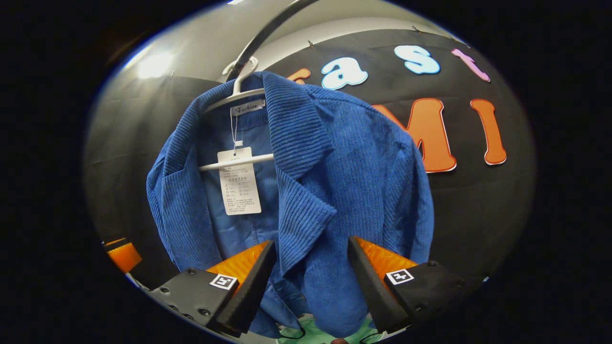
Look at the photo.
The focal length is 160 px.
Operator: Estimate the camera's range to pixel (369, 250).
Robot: 10.8 cm
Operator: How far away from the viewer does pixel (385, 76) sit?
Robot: 45.9 cm
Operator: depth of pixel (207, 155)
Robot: 17.2 cm
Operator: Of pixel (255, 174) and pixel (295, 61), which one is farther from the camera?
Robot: pixel (295, 61)
